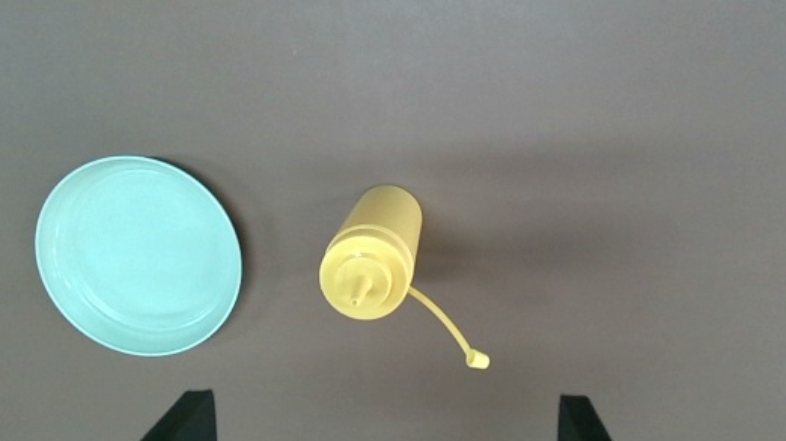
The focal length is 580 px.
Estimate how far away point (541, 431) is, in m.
0.601
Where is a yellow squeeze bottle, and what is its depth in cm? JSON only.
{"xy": [372, 253], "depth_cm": 38.9}
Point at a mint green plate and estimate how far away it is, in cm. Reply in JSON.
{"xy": [137, 249], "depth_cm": 56.5}
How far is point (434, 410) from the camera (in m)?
0.600
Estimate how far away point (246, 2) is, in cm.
51.8
